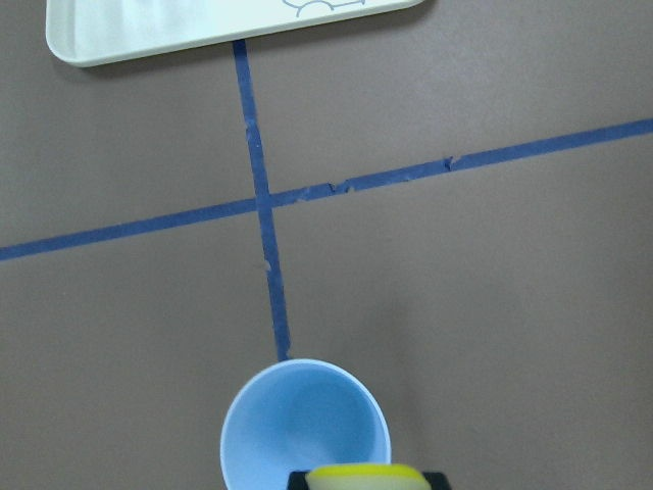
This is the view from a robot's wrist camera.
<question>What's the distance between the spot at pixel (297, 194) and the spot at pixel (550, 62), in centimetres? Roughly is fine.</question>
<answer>20 centimetres.</answer>
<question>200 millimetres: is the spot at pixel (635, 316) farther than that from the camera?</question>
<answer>Yes.</answer>
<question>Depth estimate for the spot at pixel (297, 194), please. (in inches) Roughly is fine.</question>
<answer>13 inches.</answer>
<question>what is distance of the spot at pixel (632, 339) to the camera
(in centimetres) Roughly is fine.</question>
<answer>28 centimetres.</answer>
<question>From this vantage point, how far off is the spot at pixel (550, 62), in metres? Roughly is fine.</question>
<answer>0.32 metres.</answer>
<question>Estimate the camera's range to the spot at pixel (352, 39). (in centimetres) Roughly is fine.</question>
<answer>35 centimetres.</answer>
